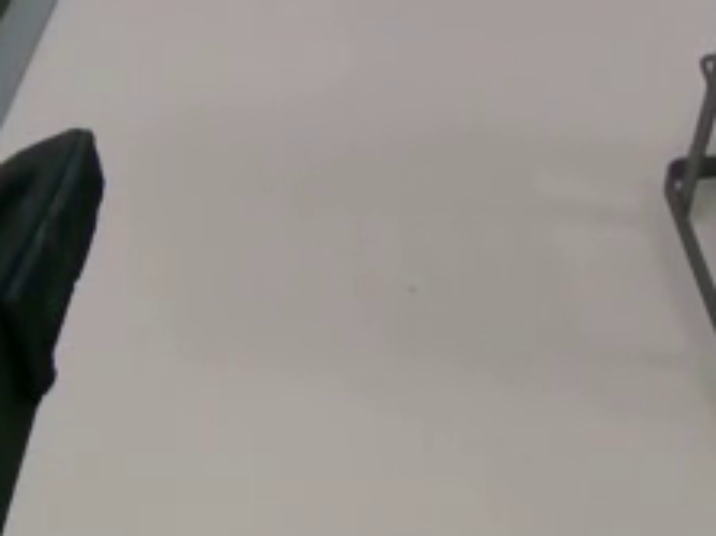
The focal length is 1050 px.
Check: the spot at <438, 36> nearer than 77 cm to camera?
Yes
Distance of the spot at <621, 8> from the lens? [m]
0.475 m
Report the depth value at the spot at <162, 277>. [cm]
36.9 cm
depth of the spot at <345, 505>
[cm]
31.9 cm
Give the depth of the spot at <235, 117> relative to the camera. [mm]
414 mm
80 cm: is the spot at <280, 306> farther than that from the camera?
No
